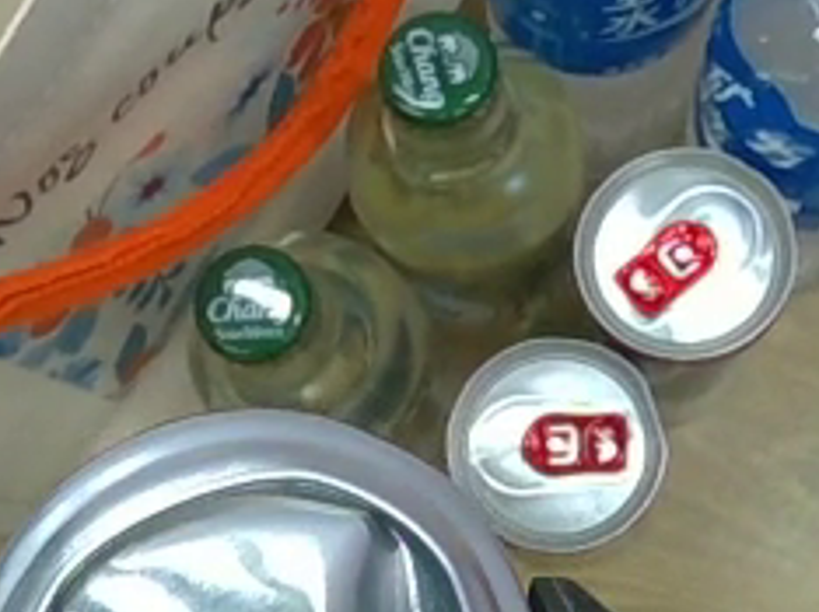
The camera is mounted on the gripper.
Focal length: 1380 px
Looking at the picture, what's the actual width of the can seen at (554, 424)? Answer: About 5.1 cm.
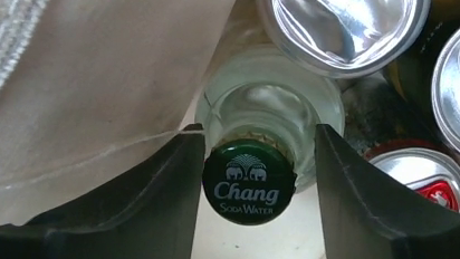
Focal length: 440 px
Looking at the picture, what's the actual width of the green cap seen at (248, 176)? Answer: About 2.6 cm.
